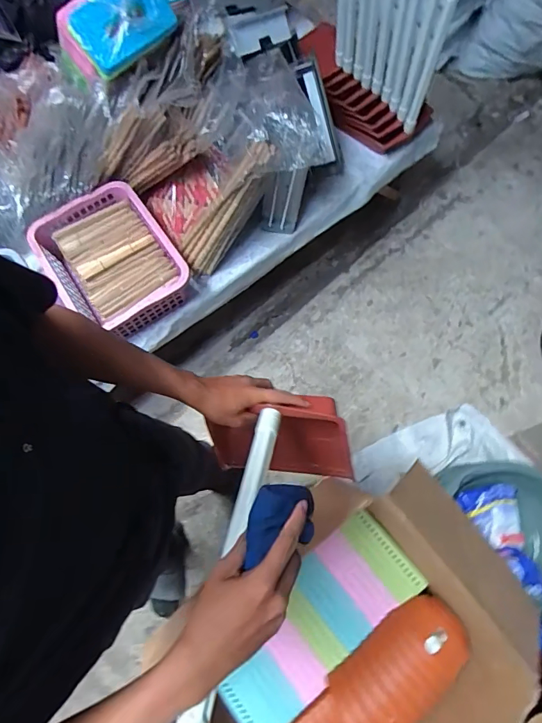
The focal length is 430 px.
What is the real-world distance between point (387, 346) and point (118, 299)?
96.5cm

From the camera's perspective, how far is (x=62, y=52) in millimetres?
1068

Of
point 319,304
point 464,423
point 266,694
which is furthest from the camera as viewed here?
point 319,304

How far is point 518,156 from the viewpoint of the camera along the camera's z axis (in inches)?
71.01

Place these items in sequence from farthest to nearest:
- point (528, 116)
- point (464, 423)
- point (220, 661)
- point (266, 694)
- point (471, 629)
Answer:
point (528, 116) → point (464, 423) → point (266, 694) → point (471, 629) → point (220, 661)

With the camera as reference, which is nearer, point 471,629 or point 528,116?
point 471,629

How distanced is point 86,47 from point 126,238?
1.385ft

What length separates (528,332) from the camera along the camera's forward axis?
159.5cm

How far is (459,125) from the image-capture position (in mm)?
1781

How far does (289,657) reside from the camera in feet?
3.624

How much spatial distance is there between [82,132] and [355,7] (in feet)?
4.256

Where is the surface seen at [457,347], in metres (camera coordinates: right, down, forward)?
(0.687, -0.053, 1.588)

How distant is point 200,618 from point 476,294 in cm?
159.2

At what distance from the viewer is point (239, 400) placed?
63.1cm

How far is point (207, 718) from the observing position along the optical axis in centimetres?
39.5

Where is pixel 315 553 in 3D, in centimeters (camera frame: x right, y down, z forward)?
(12.0, 51.6, 115.7)

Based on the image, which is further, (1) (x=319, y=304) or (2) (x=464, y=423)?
(1) (x=319, y=304)

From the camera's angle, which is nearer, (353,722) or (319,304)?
(353,722)

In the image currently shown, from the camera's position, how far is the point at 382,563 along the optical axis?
115.9cm

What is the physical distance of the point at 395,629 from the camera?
107.9 centimetres

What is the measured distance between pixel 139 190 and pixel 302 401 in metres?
0.866

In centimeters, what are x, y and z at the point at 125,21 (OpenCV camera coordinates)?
(-31.2, -72.7, 92.1)

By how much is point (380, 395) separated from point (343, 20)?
160.2cm
